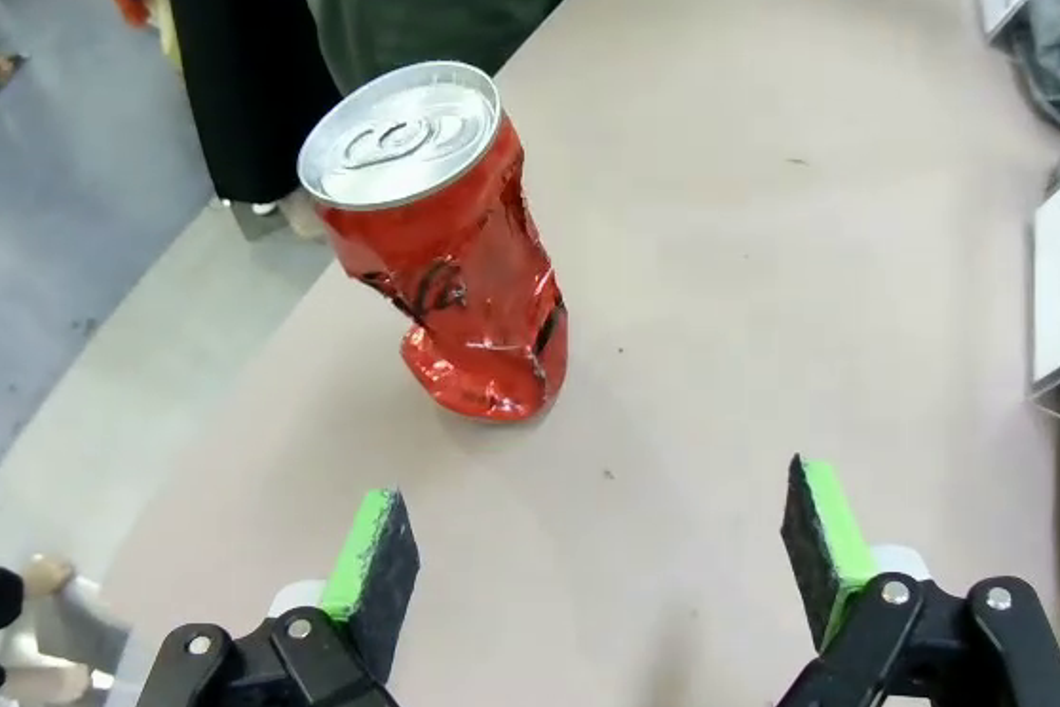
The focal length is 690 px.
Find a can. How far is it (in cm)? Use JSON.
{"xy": [409, 170], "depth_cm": 15.1}
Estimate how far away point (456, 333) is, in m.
0.199
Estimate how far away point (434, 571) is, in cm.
21.2
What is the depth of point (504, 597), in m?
0.205
